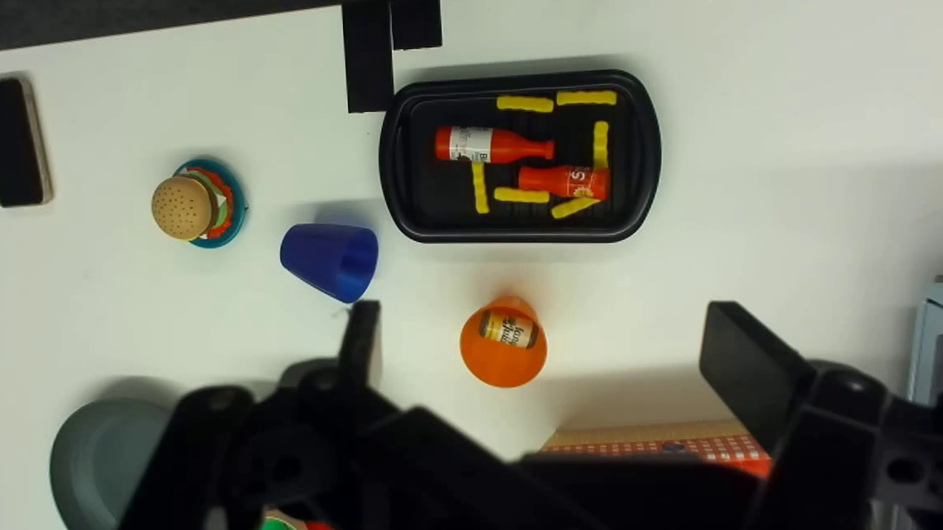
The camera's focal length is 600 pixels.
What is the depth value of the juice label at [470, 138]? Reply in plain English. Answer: The estimated depth of the juice label at [470, 138] from the camera is 55.7 centimetres.
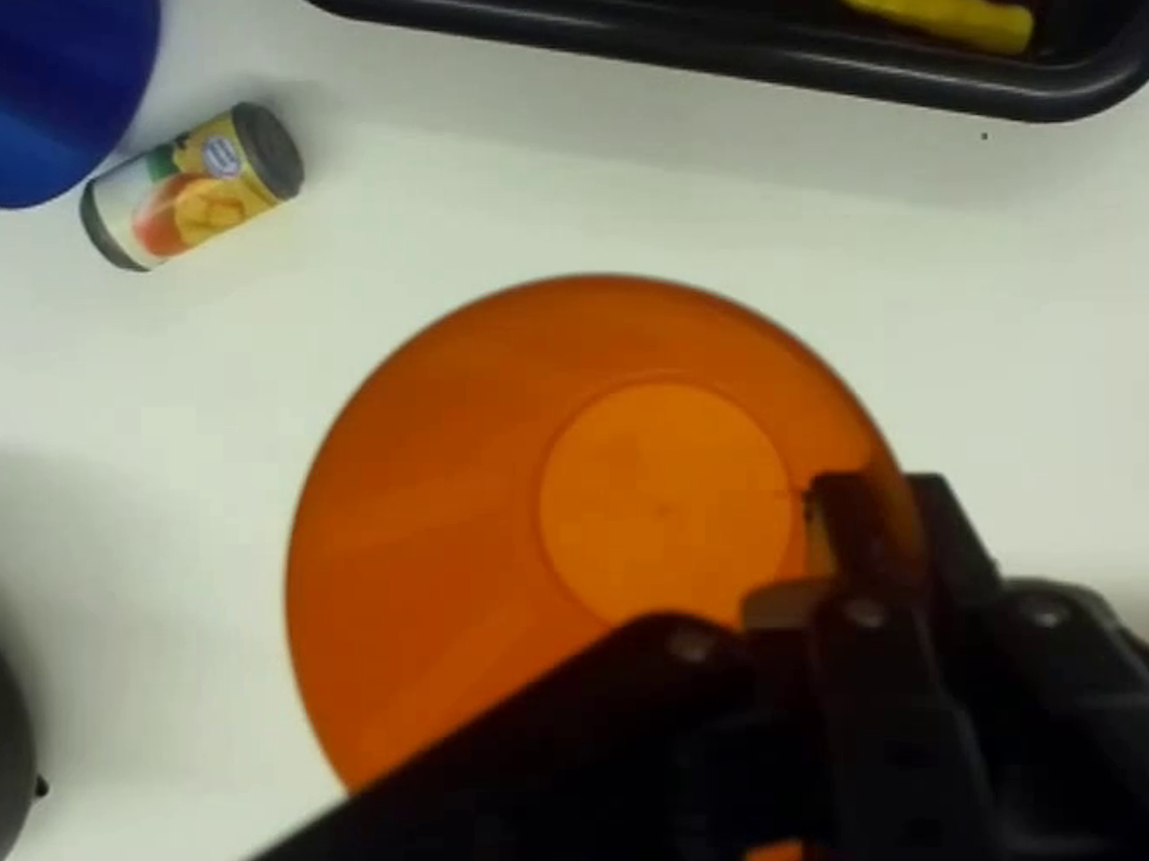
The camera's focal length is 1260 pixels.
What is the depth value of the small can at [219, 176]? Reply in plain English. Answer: The estimated depth of the small can at [219, 176] from the camera is 32.4 centimetres.
